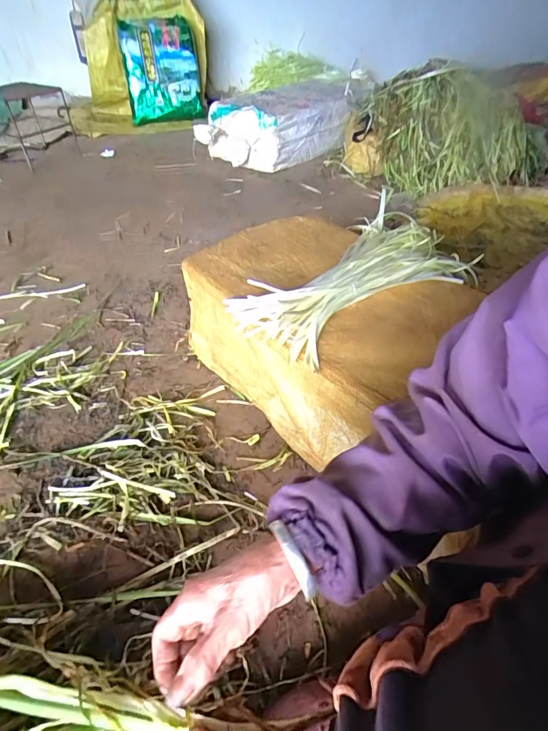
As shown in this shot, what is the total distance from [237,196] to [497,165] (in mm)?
815

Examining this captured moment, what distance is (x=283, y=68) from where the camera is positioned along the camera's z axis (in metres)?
2.127

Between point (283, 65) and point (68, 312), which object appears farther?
point (283, 65)

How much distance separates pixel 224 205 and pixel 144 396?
2.650 feet

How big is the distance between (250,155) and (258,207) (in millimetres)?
274

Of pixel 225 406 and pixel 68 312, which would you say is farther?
pixel 68 312

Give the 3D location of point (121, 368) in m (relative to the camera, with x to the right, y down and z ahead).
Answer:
(-0.300, 0.006, 0.841)

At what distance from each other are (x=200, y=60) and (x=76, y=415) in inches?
72.13

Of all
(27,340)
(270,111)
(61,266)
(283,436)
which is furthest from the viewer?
(270,111)

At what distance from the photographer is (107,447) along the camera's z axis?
691 millimetres

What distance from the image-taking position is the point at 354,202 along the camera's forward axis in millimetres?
1433

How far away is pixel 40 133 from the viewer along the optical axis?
5.434ft

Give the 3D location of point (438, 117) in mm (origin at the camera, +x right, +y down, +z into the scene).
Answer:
(530, -797, 1376)

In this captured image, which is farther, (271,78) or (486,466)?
(271,78)

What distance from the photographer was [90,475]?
0.653 m

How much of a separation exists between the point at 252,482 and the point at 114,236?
2.933 feet

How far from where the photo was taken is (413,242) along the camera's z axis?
2.496 feet

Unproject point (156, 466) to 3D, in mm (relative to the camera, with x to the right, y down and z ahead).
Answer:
(-183, 157, 667)

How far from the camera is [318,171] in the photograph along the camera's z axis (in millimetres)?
1596

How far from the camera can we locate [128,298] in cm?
100.3

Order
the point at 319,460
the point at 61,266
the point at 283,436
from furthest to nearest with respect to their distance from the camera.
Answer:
the point at 61,266 → the point at 283,436 → the point at 319,460

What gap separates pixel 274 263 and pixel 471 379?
1.703ft

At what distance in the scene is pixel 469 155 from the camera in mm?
1328
